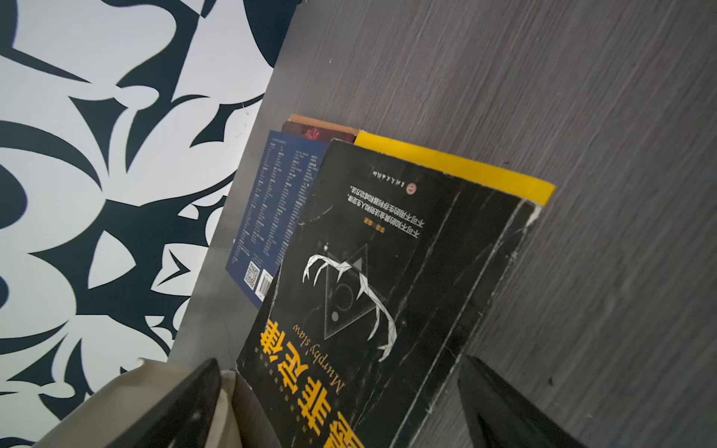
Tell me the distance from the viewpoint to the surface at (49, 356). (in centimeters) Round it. 48
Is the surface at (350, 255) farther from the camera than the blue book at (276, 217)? Nope
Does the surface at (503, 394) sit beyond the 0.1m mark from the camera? Nope
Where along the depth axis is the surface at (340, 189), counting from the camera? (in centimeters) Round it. 19
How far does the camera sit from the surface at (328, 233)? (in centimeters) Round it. 19
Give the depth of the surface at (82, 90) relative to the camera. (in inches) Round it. 14
